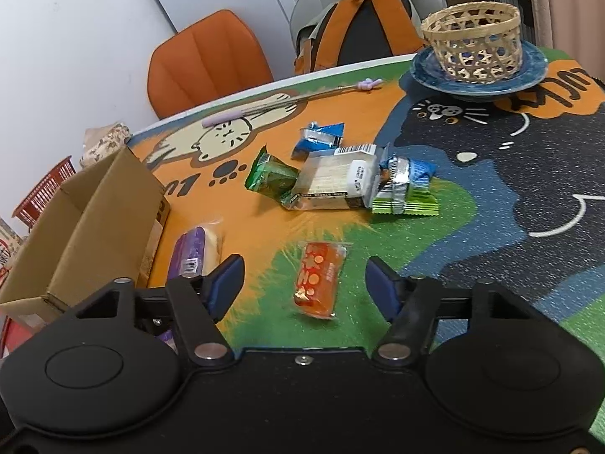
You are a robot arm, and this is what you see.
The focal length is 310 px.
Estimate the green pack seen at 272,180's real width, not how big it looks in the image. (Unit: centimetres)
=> That'd be about 4 centimetres.
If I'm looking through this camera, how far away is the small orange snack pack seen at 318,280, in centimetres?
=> Roughly 19 centimetres.
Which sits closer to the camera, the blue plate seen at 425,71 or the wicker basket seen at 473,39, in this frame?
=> Closer: the wicker basket
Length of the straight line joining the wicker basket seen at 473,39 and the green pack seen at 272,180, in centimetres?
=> I'd say 23 centimetres.
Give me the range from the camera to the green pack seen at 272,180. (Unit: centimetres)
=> I'd say 27 centimetres.
